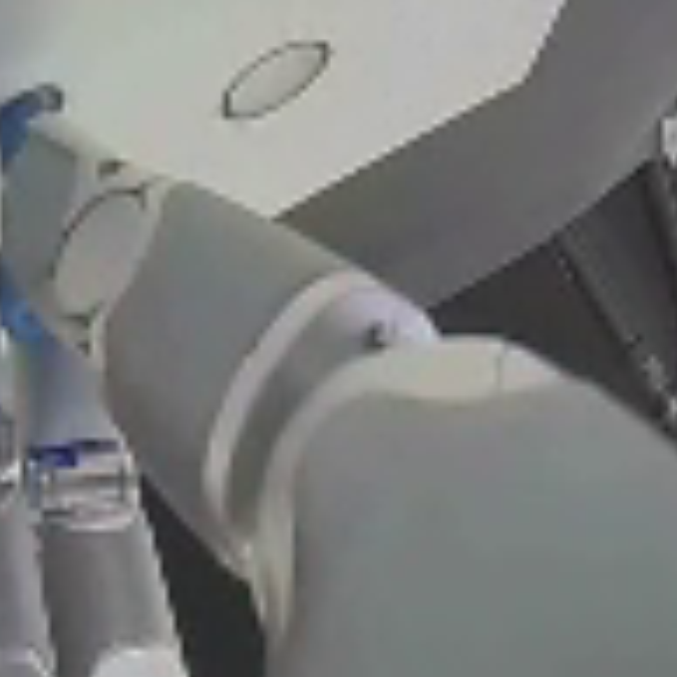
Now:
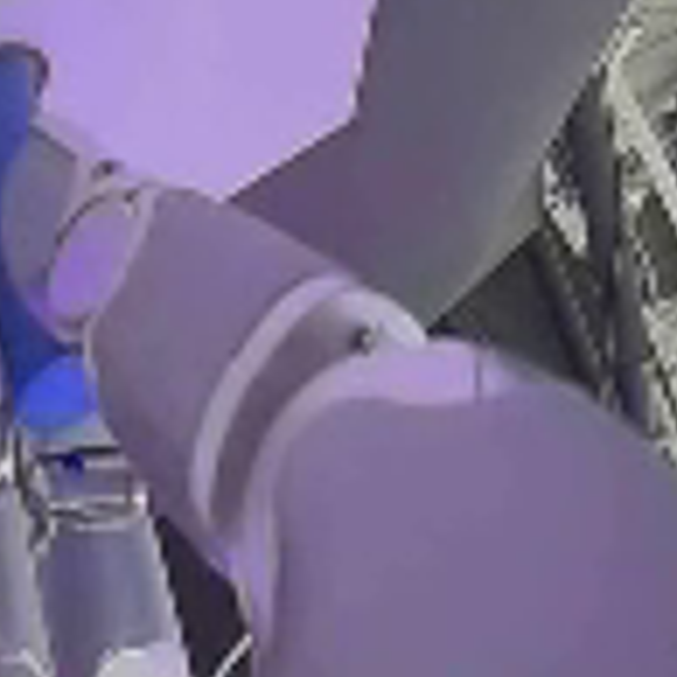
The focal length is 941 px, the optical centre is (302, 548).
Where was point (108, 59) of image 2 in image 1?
[364, 41]
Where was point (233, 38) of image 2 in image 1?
[458, 23]
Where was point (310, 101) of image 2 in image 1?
[499, 65]
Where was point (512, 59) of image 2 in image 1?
[666, 28]
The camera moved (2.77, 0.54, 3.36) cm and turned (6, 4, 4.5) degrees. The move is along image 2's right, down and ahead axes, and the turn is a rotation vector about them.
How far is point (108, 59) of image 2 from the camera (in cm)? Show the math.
In image 1: (364, 41)
Lens distortion: too large to triangulate
Depth ~ 15.3 cm
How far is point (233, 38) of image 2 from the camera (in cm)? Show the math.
In image 1: (458, 23)
Lens distortion: too large to triangulate
Depth ~ 17.5 cm
